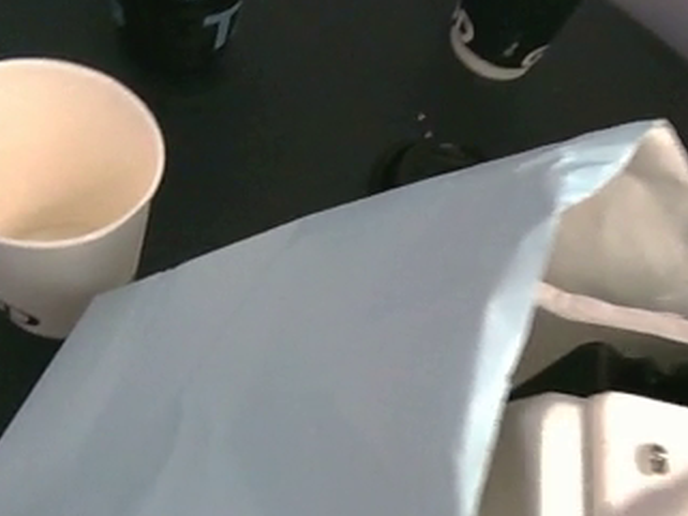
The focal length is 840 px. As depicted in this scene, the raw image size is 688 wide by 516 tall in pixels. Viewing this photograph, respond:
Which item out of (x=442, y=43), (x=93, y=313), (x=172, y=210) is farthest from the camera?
(x=442, y=43)

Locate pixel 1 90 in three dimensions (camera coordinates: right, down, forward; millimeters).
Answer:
(-135, -65, 370)

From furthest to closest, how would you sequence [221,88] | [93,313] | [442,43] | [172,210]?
[442,43], [221,88], [172,210], [93,313]

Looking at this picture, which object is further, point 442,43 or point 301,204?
point 442,43

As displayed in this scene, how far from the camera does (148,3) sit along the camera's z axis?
47.6 cm

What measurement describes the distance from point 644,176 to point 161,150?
217 mm

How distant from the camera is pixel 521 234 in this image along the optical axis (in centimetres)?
16.8

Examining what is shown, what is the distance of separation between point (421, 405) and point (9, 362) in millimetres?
310

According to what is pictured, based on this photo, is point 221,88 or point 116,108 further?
point 221,88

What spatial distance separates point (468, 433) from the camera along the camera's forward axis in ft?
0.473

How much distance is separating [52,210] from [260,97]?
15.9cm

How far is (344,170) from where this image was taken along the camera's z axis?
20.49 inches

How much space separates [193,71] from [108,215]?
14.9 centimetres

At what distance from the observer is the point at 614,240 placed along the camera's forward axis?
0.215 meters

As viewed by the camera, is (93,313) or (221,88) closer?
(93,313)

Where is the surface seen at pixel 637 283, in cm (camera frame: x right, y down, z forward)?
(7.9, 0.7, 22.1)

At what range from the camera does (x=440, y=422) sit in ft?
0.495

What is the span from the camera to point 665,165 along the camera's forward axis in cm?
19.6

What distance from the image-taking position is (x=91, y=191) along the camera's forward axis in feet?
1.341

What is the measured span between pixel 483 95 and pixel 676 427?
464 mm

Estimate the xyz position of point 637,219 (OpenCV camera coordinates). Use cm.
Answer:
(7.5, -1.0, 21.0)

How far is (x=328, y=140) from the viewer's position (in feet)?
1.737

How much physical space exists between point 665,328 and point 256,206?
33.1 centimetres
